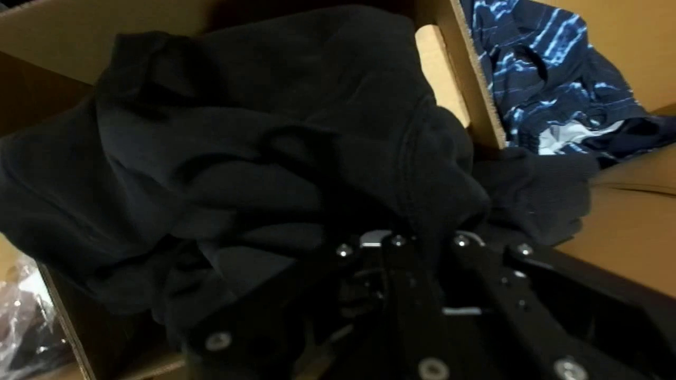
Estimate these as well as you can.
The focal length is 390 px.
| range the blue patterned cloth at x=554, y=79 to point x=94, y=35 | 0.622 meters |
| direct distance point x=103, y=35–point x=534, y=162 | 0.401 meters |
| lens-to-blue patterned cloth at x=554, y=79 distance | 0.614 meters |
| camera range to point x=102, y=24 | 0.348 meters |
